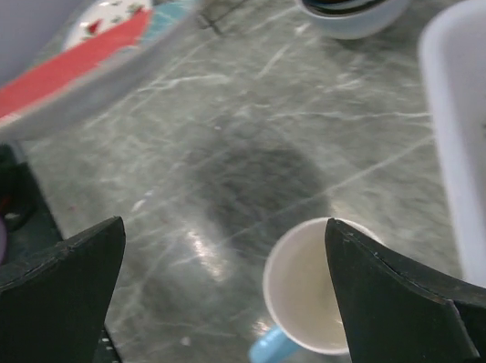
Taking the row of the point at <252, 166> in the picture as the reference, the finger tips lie below it.
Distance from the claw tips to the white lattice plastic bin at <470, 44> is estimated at 0.235 m.
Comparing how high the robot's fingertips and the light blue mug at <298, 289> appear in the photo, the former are higher.
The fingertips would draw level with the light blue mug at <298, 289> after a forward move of 0.028 m.
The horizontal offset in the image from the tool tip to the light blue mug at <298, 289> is 0.052 m right.
